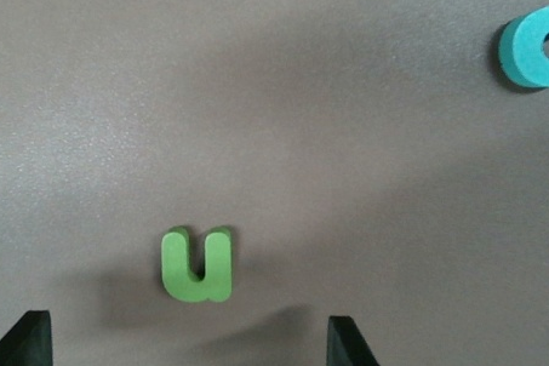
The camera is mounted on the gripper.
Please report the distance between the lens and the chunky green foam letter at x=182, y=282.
roughly 15.8 centimeters
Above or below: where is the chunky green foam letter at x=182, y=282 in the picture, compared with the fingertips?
above
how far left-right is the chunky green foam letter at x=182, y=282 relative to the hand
left: 0.2 centimeters
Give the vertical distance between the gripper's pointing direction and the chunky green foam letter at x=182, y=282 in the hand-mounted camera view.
up: 2.1 centimeters
